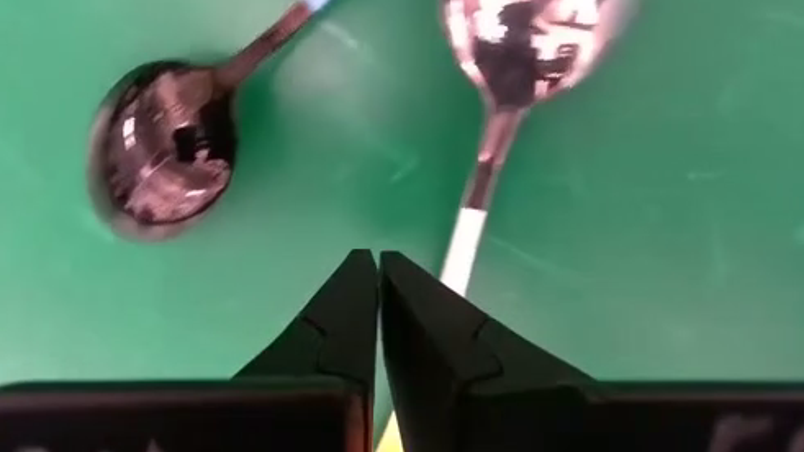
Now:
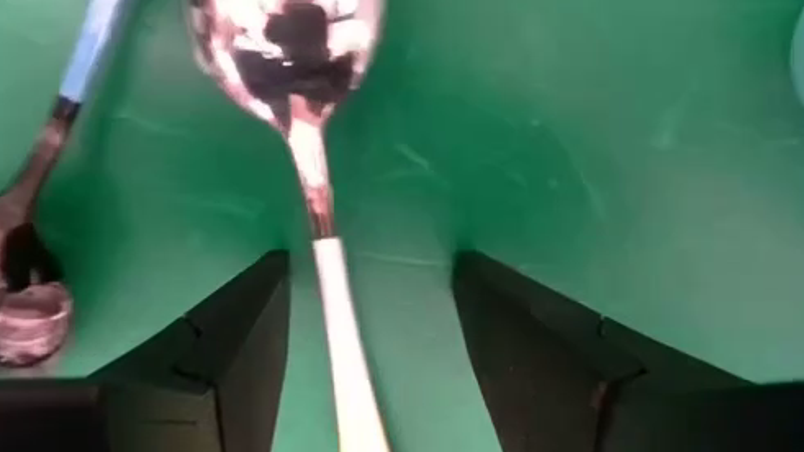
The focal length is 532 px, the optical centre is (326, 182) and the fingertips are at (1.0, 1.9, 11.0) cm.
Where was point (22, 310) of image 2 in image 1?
[173, 173]
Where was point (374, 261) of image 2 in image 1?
[496, 247]
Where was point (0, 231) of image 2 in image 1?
[203, 96]
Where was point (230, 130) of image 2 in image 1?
[433, 86]
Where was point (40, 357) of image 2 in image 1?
[158, 220]
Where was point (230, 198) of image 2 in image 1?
[395, 143]
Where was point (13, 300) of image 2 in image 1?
[171, 162]
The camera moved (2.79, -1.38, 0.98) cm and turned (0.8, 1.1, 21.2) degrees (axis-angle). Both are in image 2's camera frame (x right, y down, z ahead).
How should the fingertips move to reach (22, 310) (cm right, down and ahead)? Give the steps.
Match in image 1: (173, 173)
Lens distortion: small
With the camera's turn undone = (173, 173) rotated by (-0.8, -1.1, -21.2) degrees = (171, 238)
Shift in x = 171 - 22 = 149 px
Pixels from centre = 171 - 326 = -155 px
Depth = (focal length × move right - pixels from centre × move ahead) / shift = (532 × 2.79 - (-155) × 0.98) / 149 = (1484.28 - (-151.9)) / 149 = 1636.18 / 149 = 11.0 cm
Right of the camera = (x - centre x) × depth / focal length = (22 - 326) × 11.0 / 532 = -6.3 cm
Down from the camera = (y - centre y) × depth / focal length = (310 - 182) × 11.0 / 532 = 2.6 cm
Offset = (right, down, depth) - fingertips = (-6.3, 2.6, 11.0) - (1.0, 1.9, 11.0) = (-7.3, 0.7, 0.0) cm
Between the fingers? no
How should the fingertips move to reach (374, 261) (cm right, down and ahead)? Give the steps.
Match in image 1: (496, 247)
Lens distortion: small
With the camera's turn undone = (496, 247) rotated by (-0.8, -1.1, -21.2) degrees = (498, 190)
Shift in x = 498 - 374 = 124 px
Pixels from centre = 498 - 326 = 172 px
Depth = (focal length × move right - pixels from centre × move ahead) / shift = (532 × 2.79 - 172 × 0.98) / 124 = (1484.28 - 168.56) / 124 = 1315.72 / 124 = 10.6 cm
Right of the camera = (x - centre x) × depth / focal length = (374 - 326) × 10.6 / 532 = 1.0 cm
Down from the camera = (y - centre y) × depth / focal length = (261 - 182) × 10.6 / 532 = 1.6 cm
Offset = (right, down, depth) - fingertips = (1.0, 1.6, 10.6) - (1.0, 1.9, 11.0) = (0.0, -0.3, -0.4) cm
Between the fingers? yes
